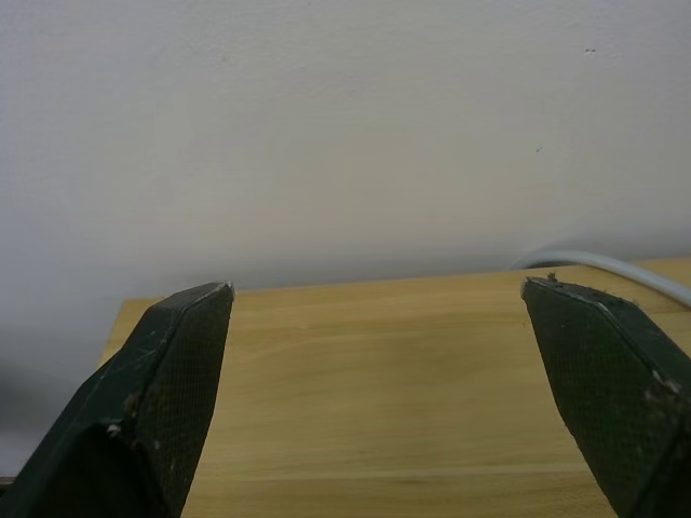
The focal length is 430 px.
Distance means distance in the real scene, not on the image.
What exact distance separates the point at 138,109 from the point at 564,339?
29.0 centimetres

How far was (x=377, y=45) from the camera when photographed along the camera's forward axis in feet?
0.818

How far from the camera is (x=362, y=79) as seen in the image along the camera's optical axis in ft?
0.869

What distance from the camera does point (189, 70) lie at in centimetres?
26.3

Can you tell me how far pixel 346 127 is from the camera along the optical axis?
28.9 cm

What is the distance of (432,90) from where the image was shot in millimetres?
270

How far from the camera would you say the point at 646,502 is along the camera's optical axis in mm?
64

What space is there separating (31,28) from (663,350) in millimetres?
322

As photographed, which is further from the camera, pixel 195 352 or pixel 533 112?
pixel 533 112

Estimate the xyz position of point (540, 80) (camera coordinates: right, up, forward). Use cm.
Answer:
(12.4, 10.9, 26.5)

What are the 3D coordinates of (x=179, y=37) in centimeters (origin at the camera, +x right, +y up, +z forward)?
(-9.3, 12.6, 24.7)

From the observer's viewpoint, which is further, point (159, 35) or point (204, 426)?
point (159, 35)

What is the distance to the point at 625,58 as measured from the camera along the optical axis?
0.255 meters

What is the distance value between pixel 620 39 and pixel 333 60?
168 mm

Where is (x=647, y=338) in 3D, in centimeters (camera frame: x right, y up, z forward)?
(4.9, -1.3, 6.7)

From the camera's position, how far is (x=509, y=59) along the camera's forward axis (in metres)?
0.255

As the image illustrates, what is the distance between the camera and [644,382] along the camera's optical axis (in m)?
0.063

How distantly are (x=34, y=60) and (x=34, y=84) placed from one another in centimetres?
1.8

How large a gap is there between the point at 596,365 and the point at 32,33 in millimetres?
317

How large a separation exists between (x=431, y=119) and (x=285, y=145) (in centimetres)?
10.1

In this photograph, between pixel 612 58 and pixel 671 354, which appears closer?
pixel 671 354
